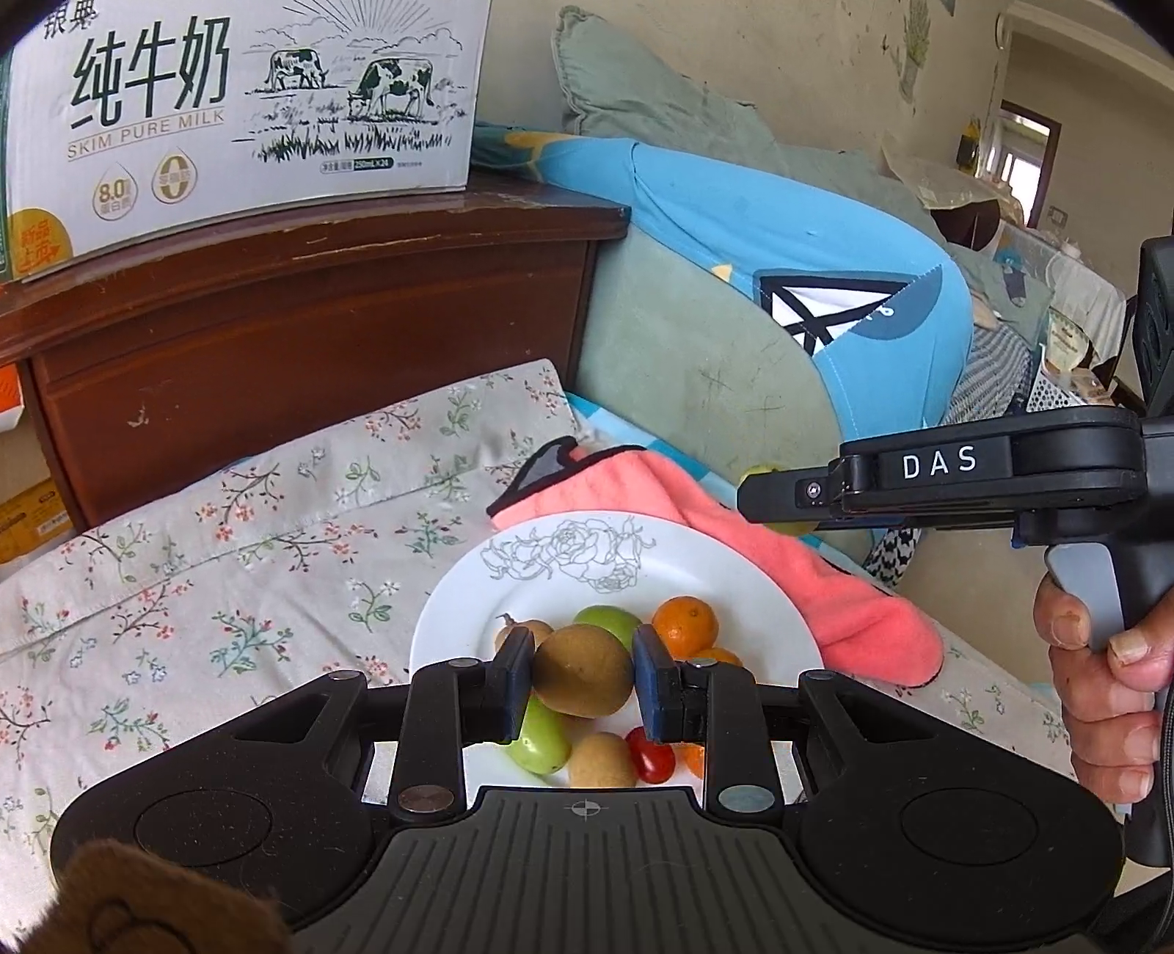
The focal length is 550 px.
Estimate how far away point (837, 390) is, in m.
0.34
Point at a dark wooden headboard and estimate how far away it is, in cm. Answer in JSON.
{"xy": [169, 359], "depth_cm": 24.2}
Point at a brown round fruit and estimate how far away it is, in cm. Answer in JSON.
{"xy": [580, 674], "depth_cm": 13.8}
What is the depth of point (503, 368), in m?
0.45
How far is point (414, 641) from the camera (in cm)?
24.1
